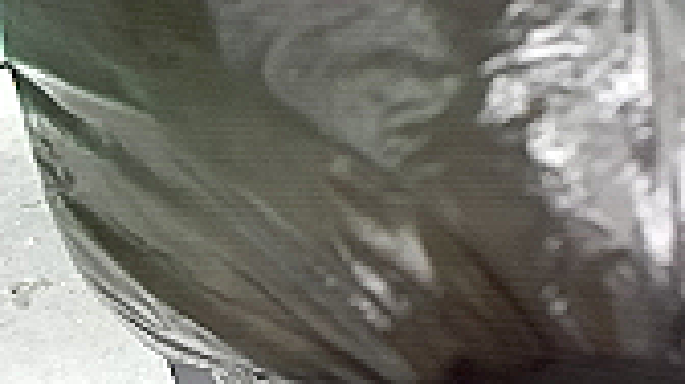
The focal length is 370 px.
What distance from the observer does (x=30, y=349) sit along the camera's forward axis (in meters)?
0.800

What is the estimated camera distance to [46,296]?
0.792m

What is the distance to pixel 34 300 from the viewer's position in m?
0.785

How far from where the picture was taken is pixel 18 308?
0.775 metres

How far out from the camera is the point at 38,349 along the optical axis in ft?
2.652

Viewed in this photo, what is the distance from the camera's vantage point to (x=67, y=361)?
0.843 metres

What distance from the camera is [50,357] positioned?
0.825 metres
